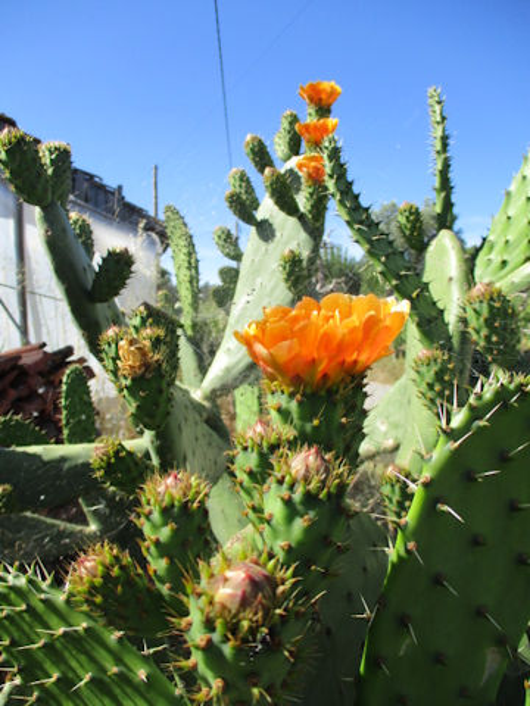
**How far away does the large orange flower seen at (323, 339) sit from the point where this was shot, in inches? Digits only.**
15.0

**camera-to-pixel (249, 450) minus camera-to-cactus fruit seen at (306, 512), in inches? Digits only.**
2.1

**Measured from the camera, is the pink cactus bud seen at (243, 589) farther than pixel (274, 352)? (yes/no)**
no

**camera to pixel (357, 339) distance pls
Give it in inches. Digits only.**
15.1

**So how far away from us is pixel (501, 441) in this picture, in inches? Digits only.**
14.4

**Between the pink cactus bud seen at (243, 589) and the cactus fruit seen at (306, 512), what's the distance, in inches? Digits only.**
2.0

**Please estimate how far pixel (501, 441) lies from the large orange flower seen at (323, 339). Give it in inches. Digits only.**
3.9

